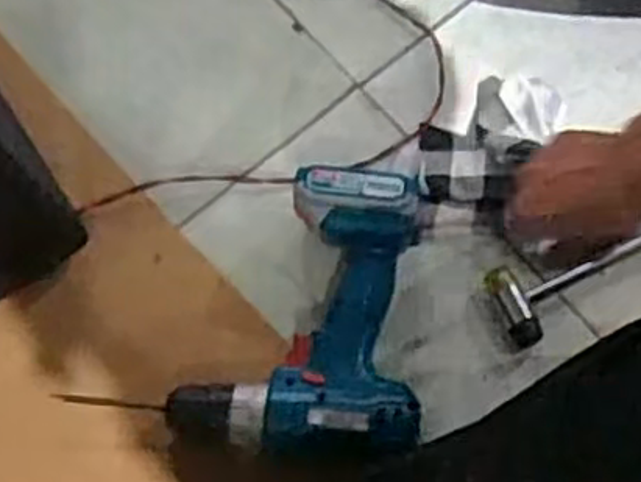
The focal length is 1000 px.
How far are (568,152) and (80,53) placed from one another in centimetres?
43.9

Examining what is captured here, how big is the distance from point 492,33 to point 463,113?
0.08 m

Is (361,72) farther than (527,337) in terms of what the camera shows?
Yes

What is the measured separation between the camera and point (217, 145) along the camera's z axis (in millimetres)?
827

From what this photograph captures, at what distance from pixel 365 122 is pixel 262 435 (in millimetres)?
273

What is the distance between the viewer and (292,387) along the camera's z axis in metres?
0.72

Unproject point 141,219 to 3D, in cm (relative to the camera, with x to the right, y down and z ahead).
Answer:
(-14.2, -1.8, 81.1)

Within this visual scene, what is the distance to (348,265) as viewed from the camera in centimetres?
73.6

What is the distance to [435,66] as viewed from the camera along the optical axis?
2.730 ft

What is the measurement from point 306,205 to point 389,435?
0.18m

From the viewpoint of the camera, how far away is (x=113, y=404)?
764 millimetres

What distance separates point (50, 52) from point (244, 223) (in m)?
0.23

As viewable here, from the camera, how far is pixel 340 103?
2.740 feet

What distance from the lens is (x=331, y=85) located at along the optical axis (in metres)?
0.84

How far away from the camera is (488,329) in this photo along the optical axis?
2.510ft

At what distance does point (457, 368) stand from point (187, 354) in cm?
20.6

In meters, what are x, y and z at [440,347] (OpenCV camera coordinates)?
(0.093, 0.082, 0.767)

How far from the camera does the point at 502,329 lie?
30.00 inches

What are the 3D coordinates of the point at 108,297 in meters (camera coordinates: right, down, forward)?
(-0.163, 0.043, 0.790)
